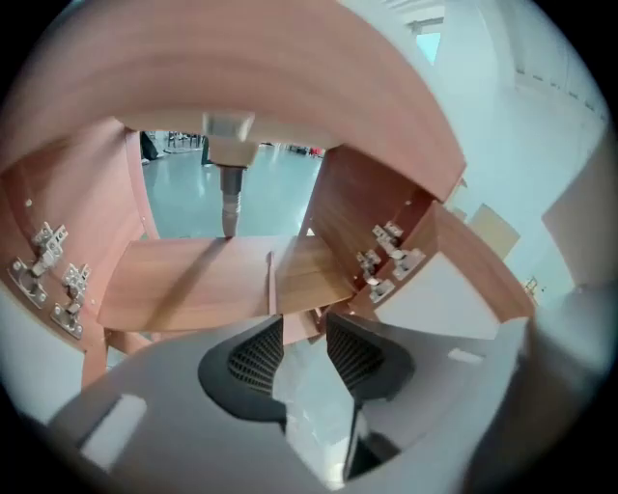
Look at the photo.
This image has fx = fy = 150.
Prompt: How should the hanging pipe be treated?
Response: Gently, without pulling or knocking it

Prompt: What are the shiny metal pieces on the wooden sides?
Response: Cabinet hinges

Prompt: Which has the larger depth value, pixel [340, 216] or the drain pipe at [230, 194]? Return JSON.
Response: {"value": "pixel [340, 216]"}

Prompt: Is the bare wooden shelf at [194, 281] further away from the camera than pixel [300, 238]? Return JSON.
Response: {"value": false}

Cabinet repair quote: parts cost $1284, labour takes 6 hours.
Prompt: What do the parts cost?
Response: $1284

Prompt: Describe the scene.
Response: A gripper with dark, ridged fingers points toward an open wooden cabinet. Metal fittings are attached on both sides, and a pipe-like part hangs down in the middle. A pale floor is visible through the open back, with white walls to the right.

